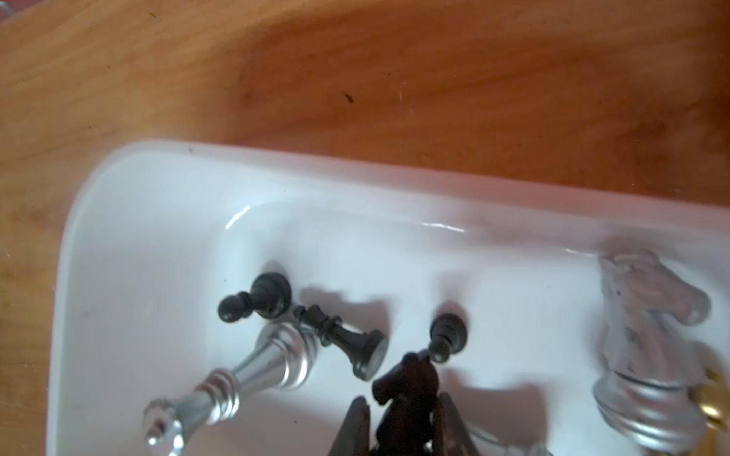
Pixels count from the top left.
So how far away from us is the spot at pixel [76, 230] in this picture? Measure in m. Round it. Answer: ~0.14 m
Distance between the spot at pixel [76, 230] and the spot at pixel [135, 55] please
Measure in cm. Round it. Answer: ~14 cm
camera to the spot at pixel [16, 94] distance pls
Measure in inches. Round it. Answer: ~11 in
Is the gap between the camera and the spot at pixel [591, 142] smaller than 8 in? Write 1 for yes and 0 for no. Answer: 1
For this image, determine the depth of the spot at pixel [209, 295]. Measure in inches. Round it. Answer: ~8 in
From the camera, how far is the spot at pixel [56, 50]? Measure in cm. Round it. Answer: ~26 cm
